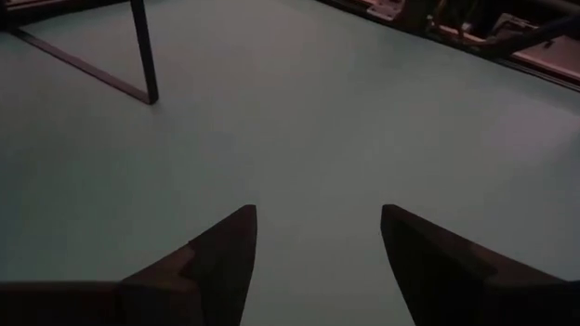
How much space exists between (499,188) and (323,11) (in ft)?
1.394

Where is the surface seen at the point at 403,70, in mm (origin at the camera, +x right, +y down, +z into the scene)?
(165, -135, 435)

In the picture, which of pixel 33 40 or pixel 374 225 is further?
pixel 33 40

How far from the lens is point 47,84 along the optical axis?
0.913 ft

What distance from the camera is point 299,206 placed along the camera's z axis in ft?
0.751

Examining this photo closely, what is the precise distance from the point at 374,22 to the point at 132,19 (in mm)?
403

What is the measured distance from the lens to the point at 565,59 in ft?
1.898

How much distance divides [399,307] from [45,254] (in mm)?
214

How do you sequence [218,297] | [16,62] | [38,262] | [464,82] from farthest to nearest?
[464,82]
[16,62]
[38,262]
[218,297]

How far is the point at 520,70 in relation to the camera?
507 mm

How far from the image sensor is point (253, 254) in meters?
0.099

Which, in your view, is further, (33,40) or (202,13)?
(202,13)

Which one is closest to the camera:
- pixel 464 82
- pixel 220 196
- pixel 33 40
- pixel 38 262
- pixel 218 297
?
pixel 218 297

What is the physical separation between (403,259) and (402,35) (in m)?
0.540

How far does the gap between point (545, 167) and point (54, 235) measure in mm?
448

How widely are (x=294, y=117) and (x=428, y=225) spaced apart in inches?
9.25

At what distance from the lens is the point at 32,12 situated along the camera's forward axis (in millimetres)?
344

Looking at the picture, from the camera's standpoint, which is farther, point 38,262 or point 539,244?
point 539,244

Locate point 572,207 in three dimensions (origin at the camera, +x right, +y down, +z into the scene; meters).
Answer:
(0.272, 0.043, 0.285)

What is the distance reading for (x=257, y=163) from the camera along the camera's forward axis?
0.832ft

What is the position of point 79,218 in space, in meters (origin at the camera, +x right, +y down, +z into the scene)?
(-0.134, 0.036, 0.191)

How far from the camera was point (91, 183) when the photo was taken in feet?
0.693

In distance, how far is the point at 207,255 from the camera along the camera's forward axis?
2.68 inches
